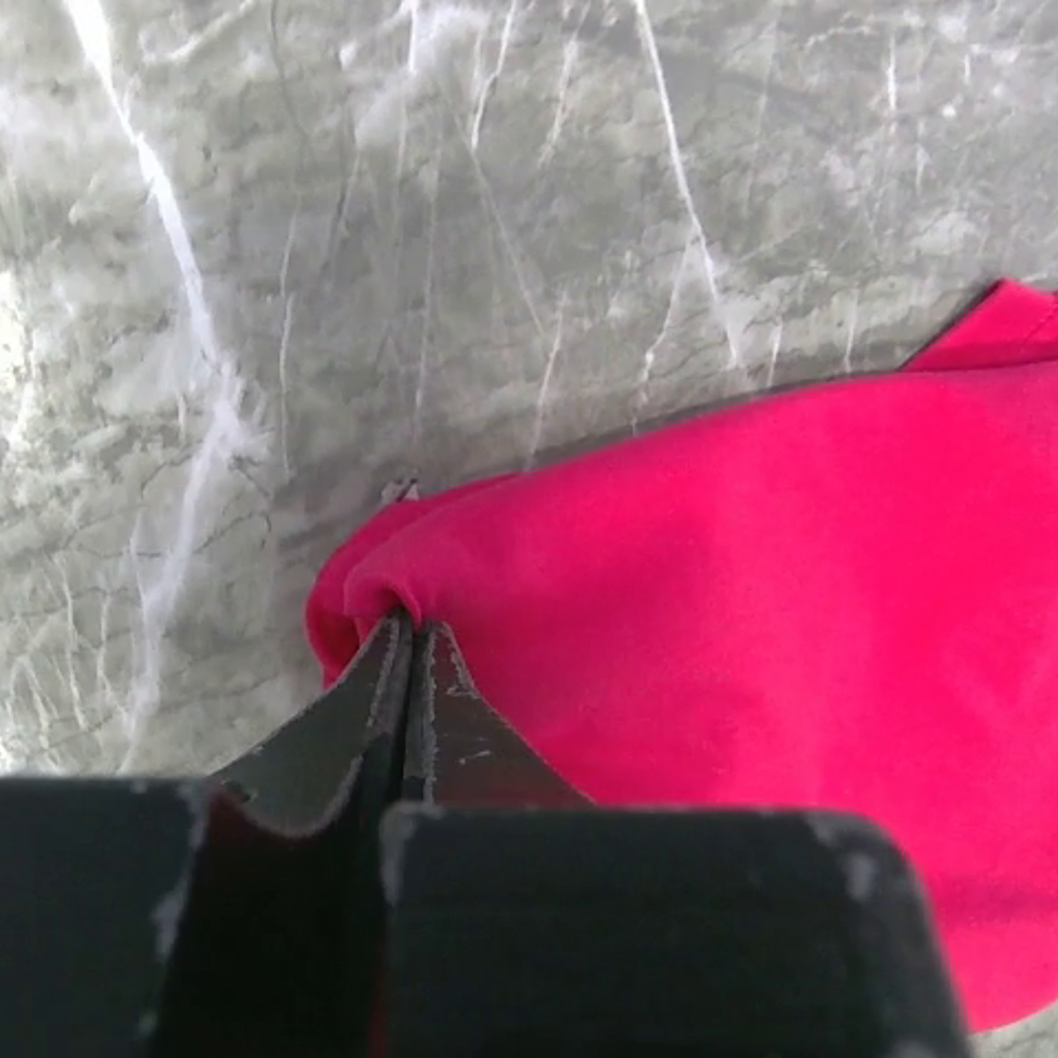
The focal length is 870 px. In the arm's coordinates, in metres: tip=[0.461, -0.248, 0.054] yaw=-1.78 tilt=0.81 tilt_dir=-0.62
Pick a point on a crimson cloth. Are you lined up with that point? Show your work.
Crimson cloth: pixel (869, 596)
Going straight down, the gripper lands at: (379, 606)
Error right in the image ≈ 0.123 m
Error up in the image ≈ -0.006 m
Image right, in the arm's axes = (cos(yaw), sin(yaw)) = (cos(-1.78), sin(-1.78)) = (-0.208, -0.978)
Image up, in the arm's axes = (-sin(yaw), cos(yaw)) = (0.978, -0.208)
Move = error right * image right + error up * image up = 0.123 * (-0.208, -0.978) + (-0.006) * (0.978, -0.208) = (-0.031, -0.119) m
New position = tip + move = (0.461, -0.248) + (-0.031, -0.119) = (0.430, -0.367) m
Length of the move = sqrt((-0.031)^2 + (-0.119)^2) = 0.123 m
Lined up (within 0.02 m)? 0.123 >= 0.02, so no
